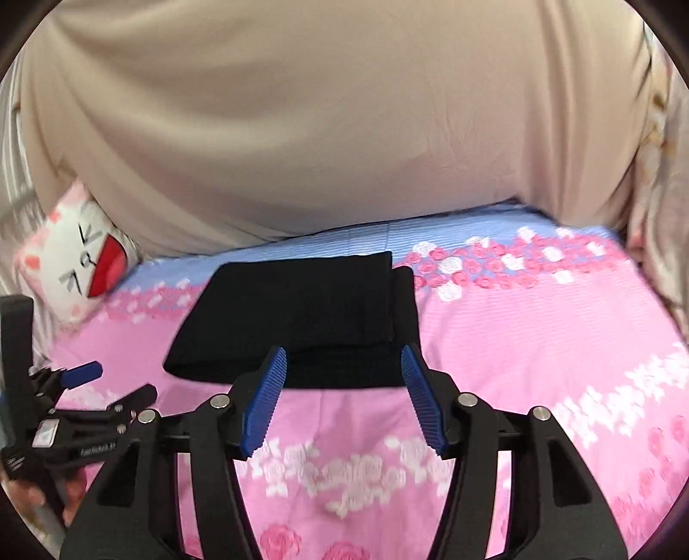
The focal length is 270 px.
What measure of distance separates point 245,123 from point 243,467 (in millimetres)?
417

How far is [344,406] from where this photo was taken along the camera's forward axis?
0.24 metres

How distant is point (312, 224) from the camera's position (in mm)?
468

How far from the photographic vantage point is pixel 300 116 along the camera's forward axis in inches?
11.98

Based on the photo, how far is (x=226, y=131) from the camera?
12.29 inches

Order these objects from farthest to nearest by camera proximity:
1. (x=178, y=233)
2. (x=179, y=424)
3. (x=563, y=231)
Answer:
(x=178, y=233)
(x=563, y=231)
(x=179, y=424)

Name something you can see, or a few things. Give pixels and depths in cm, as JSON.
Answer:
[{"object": "pink bed", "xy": [538, 345], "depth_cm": 24.7}]

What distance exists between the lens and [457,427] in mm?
65

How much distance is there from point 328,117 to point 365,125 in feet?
0.17

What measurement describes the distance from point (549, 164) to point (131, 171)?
2.636ft

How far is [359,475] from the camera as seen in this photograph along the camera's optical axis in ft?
0.59

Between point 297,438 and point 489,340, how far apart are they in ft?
0.78

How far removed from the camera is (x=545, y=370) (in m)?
0.22

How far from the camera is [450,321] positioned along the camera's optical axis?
31.3 centimetres

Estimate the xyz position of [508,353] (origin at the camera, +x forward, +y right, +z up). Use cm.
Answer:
(25.3, 18.9, -8.4)

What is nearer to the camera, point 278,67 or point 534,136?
point 278,67

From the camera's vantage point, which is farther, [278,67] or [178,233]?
[178,233]

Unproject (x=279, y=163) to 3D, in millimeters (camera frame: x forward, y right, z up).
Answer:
(348, -92, 169)
